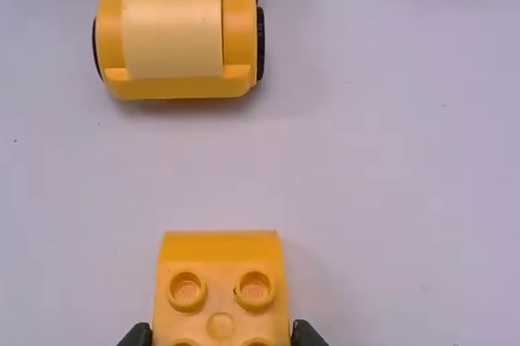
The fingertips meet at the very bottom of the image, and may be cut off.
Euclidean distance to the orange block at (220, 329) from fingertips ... 10 mm
